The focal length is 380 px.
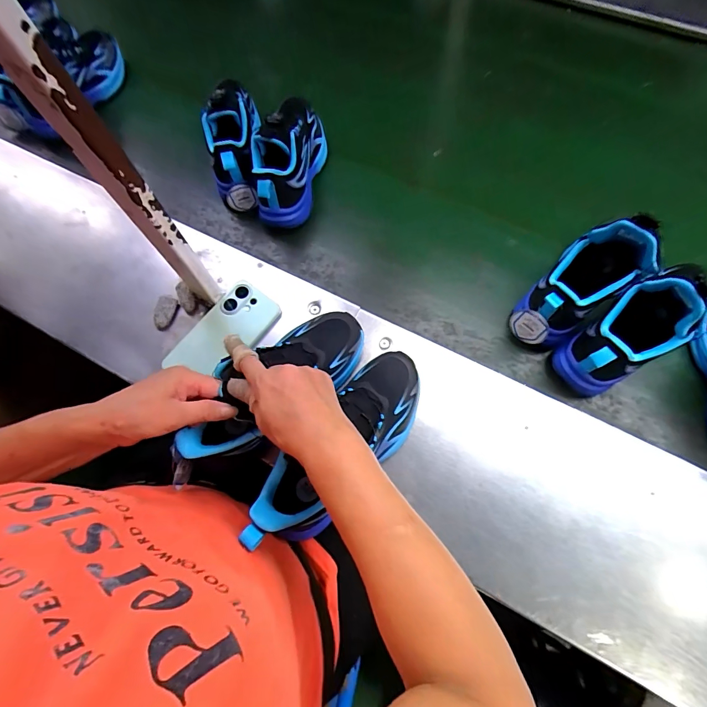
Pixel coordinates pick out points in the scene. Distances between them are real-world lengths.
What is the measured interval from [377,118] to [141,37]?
1.908ft

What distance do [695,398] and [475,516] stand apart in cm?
32.9

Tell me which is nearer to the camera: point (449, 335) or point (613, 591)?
point (613, 591)

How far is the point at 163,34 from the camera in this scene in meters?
0.876

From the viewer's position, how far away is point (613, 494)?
1.440 ft

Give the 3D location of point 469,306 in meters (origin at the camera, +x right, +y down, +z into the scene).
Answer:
(0.169, -0.069, 0.562)

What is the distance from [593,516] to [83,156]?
60.2 centimetres

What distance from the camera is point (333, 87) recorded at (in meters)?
0.818

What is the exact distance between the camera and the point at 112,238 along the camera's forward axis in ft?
1.923

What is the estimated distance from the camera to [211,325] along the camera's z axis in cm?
52.5

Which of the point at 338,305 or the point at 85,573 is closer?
the point at 85,573

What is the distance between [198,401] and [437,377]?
0.292 metres

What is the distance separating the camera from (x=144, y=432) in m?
0.327

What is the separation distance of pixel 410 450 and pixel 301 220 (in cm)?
38.9

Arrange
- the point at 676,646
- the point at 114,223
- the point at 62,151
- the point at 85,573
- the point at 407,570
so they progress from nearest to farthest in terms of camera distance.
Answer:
the point at 85,573
the point at 407,570
the point at 676,646
the point at 114,223
the point at 62,151

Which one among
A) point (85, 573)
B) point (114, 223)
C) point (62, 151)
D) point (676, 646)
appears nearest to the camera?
point (85, 573)

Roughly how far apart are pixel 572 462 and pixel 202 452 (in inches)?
16.35

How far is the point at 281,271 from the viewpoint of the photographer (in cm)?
56.9

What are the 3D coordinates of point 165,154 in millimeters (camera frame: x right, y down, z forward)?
(-327, -345, 666)

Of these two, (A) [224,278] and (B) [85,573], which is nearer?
(B) [85,573]

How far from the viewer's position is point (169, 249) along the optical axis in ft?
1.354

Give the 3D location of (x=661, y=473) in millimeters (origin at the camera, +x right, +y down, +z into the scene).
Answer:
(356, 139, 444)

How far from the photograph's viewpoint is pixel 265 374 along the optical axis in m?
0.349
